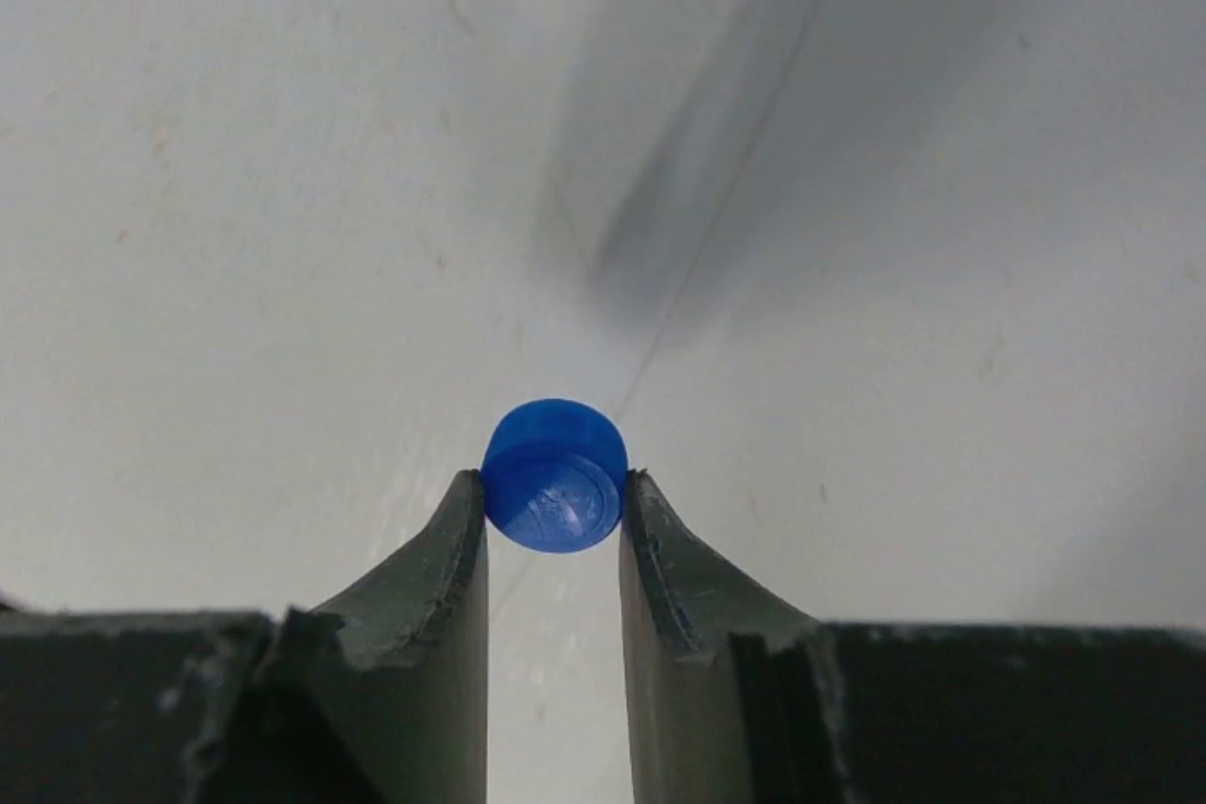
The small round blue plastic cap at 553,464 is roughly 27 mm across.
Judging by eye, the small round blue plastic cap at 553,464 is 133 mm from the camera.
